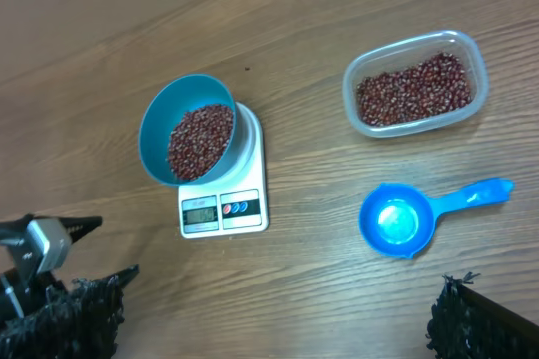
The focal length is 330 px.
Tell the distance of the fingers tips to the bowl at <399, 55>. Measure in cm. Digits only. 40.6
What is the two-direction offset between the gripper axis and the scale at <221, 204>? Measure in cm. left 9.8, down 17.8
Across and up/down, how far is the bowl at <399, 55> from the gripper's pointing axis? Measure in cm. right 14.9, up 4.2
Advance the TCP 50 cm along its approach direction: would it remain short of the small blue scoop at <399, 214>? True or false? False.
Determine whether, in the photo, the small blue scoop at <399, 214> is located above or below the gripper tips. Above.
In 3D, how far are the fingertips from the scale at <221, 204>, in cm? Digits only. 42.6
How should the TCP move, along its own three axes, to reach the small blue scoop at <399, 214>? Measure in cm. right 14.7, down 14.1, forward 28.3
